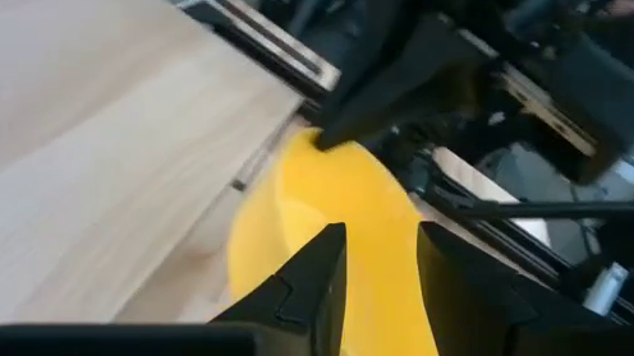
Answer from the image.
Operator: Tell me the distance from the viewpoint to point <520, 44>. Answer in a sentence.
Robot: Point <520, 44> has a depth from the camera of 15.7 centimeters.
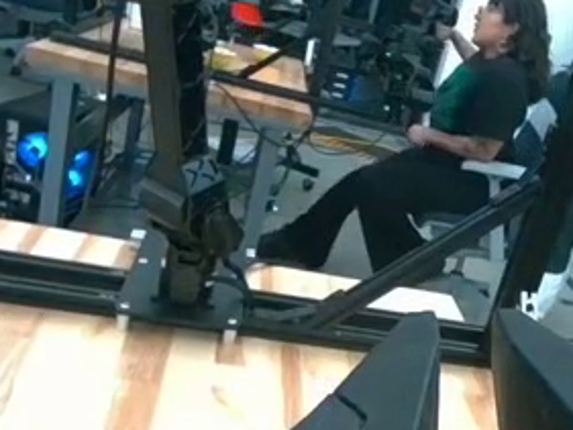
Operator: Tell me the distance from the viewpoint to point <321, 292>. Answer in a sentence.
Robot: Point <321, 292> has a depth from the camera of 85.5 centimeters.
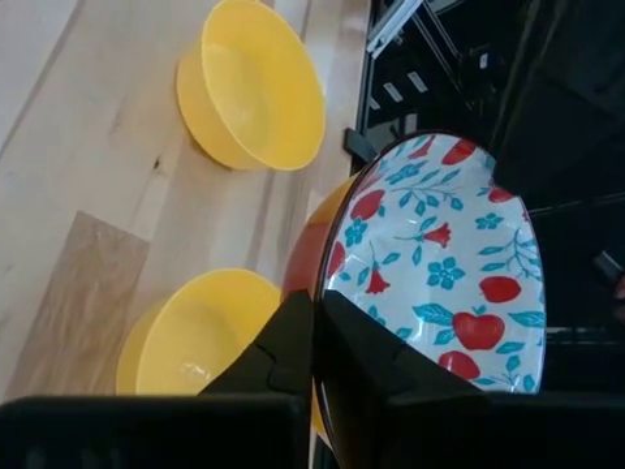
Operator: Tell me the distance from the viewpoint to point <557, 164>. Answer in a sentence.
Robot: Point <557, 164> has a depth from the camera of 14.3 centimeters.
